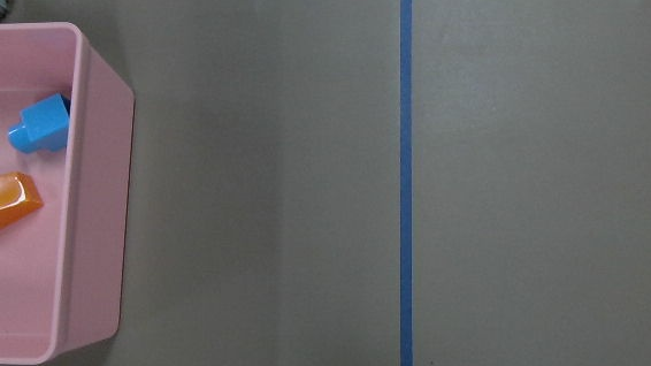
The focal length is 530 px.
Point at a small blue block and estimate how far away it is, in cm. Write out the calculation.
Pixel: (41, 128)
Opposite edges: (39, 101), (39, 149)
Size in pixels = 149 - 101 = 48 px
Physical size ≈ 4.0 cm
Distance = focal length * physical size / size in pixels = 530 * 4.0 / 48 = 44.2 cm
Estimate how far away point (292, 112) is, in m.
0.475
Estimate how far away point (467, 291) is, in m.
0.445
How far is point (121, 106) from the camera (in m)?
0.454
